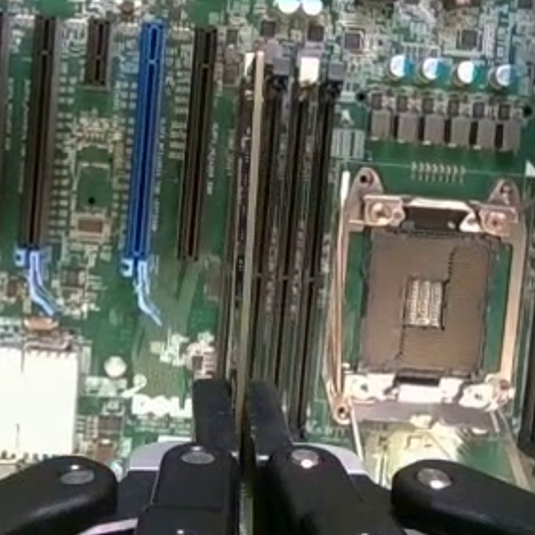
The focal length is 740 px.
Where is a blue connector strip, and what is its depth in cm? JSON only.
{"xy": [151, 42], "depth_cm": 28.4}
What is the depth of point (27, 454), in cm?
29.3
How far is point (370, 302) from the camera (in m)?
0.295
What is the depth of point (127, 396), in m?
0.296
